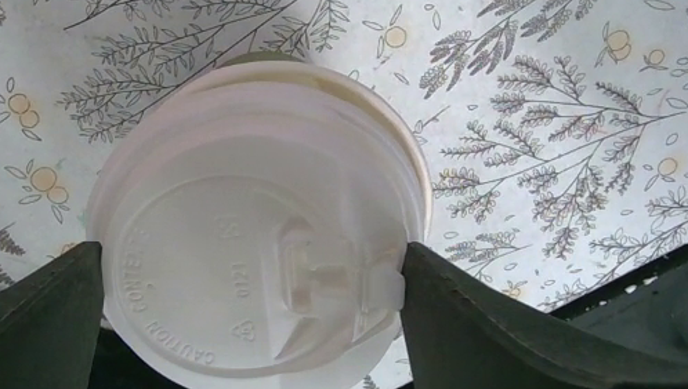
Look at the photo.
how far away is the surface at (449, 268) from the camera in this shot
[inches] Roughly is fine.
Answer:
5 inches
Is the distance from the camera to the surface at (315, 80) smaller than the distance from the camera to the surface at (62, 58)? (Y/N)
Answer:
Y
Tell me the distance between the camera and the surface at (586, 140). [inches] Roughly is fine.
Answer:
12 inches
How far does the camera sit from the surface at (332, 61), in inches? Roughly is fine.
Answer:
10 inches
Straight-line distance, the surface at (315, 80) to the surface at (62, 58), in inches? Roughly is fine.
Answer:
6 inches
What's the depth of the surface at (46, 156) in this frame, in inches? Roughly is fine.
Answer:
10 inches
